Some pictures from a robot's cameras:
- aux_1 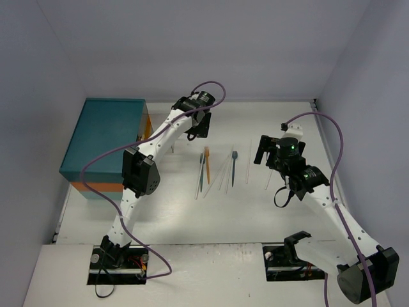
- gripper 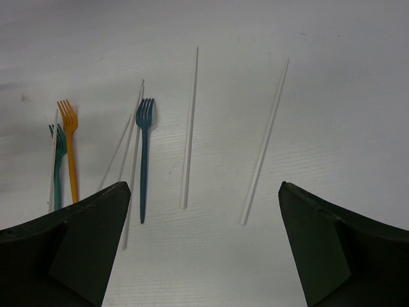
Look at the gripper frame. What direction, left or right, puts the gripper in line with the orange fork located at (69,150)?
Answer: Left
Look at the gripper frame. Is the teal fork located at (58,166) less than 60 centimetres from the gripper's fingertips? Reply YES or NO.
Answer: YES
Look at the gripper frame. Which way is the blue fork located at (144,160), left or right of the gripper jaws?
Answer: Left
